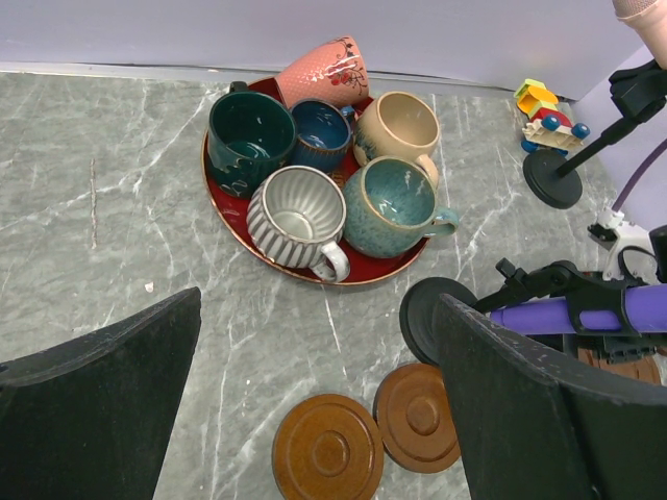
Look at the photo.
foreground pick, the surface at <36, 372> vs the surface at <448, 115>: the surface at <36, 372>
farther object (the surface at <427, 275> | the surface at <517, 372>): the surface at <427, 275>
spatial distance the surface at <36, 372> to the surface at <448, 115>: 67.8 centimeters
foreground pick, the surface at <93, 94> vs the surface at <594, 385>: the surface at <594, 385>
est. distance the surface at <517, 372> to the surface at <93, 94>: 53.9 centimeters
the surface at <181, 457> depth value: 35.2 centimeters
